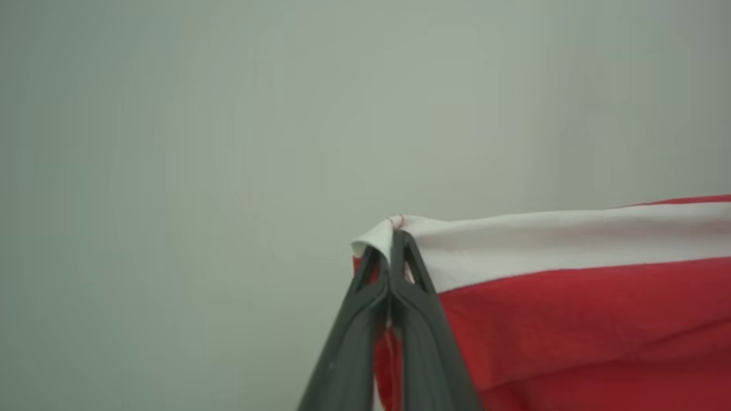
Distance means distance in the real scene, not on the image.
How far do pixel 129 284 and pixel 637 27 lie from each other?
0.842 metres

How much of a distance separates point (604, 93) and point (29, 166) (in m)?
0.809

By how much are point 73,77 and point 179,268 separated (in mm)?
257

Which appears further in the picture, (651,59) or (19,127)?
(651,59)

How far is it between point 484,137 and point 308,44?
28.4 centimetres

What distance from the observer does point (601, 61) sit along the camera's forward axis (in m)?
0.528

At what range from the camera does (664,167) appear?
57.7cm

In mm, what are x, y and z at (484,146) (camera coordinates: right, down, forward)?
(185, -90, 524)

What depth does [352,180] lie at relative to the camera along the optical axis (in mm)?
497

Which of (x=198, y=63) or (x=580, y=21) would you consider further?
(x=580, y=21)

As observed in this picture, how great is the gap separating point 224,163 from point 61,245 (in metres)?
0.213

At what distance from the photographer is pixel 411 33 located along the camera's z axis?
469mm

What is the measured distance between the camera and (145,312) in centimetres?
43.6

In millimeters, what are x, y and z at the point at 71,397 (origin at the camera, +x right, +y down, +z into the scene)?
(-385, 249, 413)

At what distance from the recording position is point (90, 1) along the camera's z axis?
1.349 ft

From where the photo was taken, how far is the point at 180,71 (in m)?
0.422

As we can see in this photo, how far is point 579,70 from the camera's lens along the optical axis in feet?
1.720

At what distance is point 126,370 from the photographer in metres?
0.433

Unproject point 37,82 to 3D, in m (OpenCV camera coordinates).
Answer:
(-0.384, -0.146, 0.402)

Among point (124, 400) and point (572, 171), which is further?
point (572, 171)

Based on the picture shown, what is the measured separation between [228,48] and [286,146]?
133mm
